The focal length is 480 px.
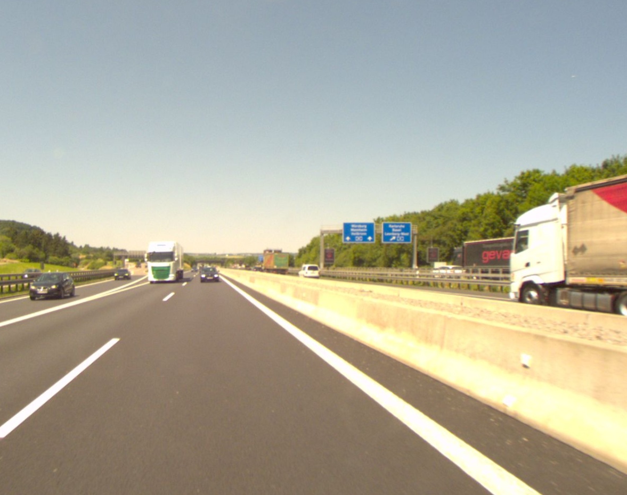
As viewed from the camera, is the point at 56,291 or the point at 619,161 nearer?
the point at 56,291

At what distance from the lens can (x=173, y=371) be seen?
7.19m

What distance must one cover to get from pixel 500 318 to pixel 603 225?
308 inches

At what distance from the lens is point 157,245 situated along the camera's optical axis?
142 ft

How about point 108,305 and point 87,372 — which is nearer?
point 87,372

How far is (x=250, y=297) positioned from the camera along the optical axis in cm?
2295

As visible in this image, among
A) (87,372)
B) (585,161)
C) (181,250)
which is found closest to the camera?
(87,372)

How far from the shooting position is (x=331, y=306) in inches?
481

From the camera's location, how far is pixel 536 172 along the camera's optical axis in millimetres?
75593

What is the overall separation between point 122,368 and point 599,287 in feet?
46.7

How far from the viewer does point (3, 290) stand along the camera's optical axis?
2692 cm

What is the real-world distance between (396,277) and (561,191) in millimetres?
22199

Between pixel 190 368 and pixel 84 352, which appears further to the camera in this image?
pixel 84 352

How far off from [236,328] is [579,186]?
187ft

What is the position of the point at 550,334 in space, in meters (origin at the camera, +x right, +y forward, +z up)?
(3.34, 8.18, -1.33)

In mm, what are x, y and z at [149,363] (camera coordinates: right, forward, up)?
(-2877, 7834, -1994)

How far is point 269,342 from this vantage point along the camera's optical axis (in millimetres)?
10209

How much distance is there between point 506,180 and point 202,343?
76842 mm

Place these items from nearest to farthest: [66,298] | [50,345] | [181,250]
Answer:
1. [50,345]
2. [66,298]
3. [181,250]

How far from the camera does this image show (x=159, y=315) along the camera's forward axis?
15324mm

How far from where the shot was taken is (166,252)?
1695 inches

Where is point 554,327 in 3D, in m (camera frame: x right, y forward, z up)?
(3.64, 8.81, -1.30)

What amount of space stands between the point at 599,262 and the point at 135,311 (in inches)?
573
